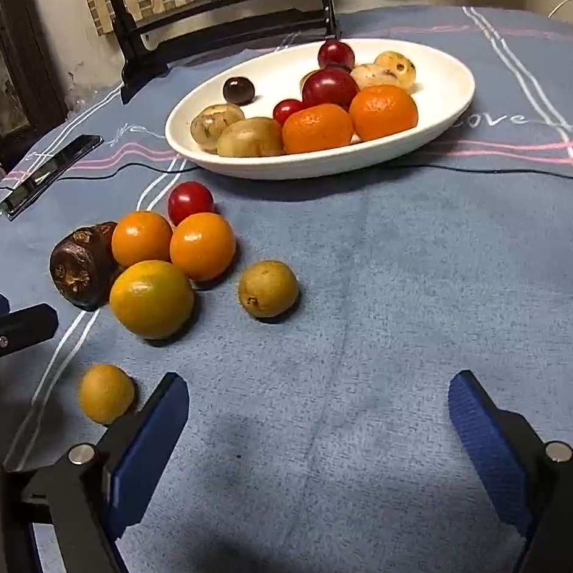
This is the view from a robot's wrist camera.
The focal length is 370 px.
> Would a coin placed midway between the small yellow fruit located at column 105, row 394 and the brown round fruit located at column 266, row 288 be on the left of the brown round fruit located at column 266, row 288 in the photo?
a: no
b: yes
b
> Moving the brown round fruit located at column 266, row 288 only sideways to close the gap with the small yellow fruit located at column 105, row 394, does it go right or left?
a: right
b: left
b
> To tow the red tomato located at column 190, row 203 further from the centre of the photo, which side of it should the rope be tied to, left or right?
a: right
b: left
b
> To find the red tomato located at column 190, row 203 in a copy of this photo rotated 180 degrees, should you look on the left or right?
a: right
b: left
a
